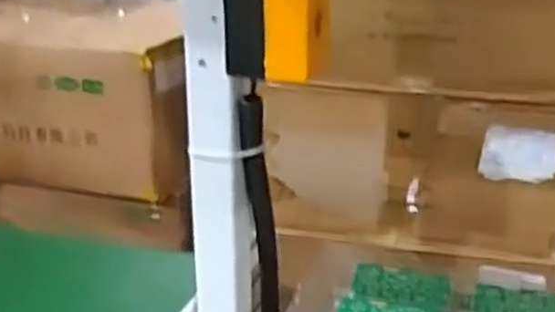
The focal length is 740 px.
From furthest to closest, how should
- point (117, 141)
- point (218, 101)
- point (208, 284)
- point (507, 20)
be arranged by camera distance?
point (117, 141)
point (507, 20)
point (208, 284)
point (218, 101)

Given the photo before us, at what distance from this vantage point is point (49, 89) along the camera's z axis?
1.22m

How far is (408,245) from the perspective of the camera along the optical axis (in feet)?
3.81

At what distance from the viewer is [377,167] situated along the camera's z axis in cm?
113.1

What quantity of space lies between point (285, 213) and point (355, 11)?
13.98 inches

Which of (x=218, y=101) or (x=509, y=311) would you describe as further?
(x=509, y=311)

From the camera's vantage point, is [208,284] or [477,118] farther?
[477,118]

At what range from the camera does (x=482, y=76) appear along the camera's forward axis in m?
1.04

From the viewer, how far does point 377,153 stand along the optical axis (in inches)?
44.15

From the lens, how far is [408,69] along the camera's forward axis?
105.3 cm

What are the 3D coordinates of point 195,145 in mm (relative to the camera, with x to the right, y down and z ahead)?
(-67, -8, 609)

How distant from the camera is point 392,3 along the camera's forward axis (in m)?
1.01

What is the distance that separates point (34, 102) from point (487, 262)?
30.82 inches

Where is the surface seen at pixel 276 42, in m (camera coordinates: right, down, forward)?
(-0.001, -0.082, 0.540)

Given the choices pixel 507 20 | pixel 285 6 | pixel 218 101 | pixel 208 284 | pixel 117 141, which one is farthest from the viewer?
pixel 117 141

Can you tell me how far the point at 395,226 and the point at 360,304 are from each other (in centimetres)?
51.4

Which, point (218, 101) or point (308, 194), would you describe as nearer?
point (218, 101)

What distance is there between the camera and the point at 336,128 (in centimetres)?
111.9

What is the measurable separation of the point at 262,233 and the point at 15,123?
2.431 ft

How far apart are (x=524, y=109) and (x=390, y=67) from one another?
0.20 meters

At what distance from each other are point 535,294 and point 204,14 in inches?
15.72

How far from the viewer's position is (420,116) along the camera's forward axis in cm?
108.0

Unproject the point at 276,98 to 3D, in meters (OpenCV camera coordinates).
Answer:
(-0.002, -0.085, 1.115)
